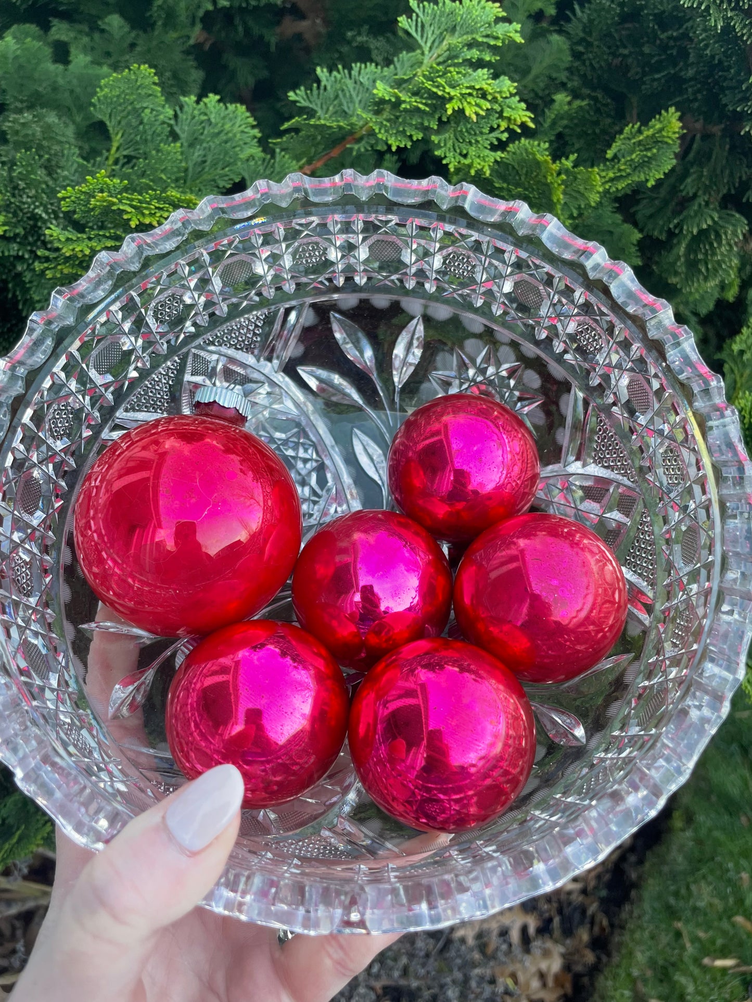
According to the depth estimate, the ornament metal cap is 0.297 metres from the camera.
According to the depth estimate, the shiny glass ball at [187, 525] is 0.263 metres from the camera.
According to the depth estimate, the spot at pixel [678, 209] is 0.379 metres from the camera.
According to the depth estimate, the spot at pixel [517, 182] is 0.356 metres from the camera.
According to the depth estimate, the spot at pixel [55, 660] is 0.298 metres from the camera.
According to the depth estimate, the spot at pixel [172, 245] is 0.313 metres from the camera.
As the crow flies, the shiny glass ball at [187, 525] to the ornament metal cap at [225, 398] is 0.050 metres.
